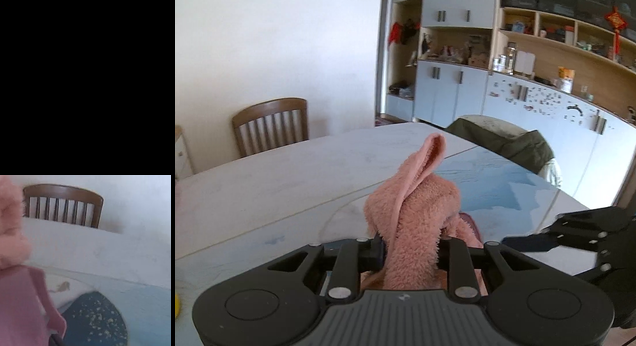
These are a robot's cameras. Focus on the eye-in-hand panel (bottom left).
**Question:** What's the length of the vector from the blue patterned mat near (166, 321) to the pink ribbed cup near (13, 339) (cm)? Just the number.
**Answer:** 25.3

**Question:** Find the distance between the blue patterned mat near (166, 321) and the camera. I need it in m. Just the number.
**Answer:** 0.325

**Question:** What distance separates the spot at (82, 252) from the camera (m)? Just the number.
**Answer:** 0.496

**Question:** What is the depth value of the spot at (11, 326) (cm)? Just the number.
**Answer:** 14.3

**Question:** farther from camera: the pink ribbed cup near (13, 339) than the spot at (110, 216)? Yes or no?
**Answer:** No

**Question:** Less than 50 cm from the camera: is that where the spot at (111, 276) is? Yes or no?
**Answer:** Yes

